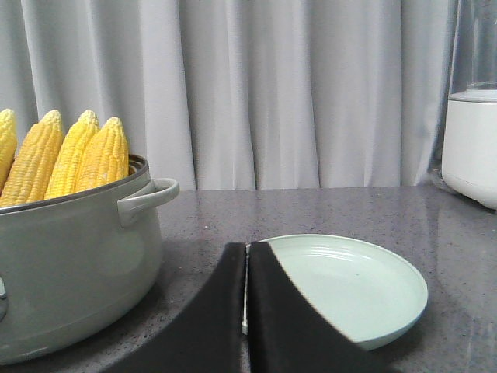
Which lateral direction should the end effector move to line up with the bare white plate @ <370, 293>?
Right
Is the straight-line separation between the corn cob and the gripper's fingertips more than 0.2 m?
Yes
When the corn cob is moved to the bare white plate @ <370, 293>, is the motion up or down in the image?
Down
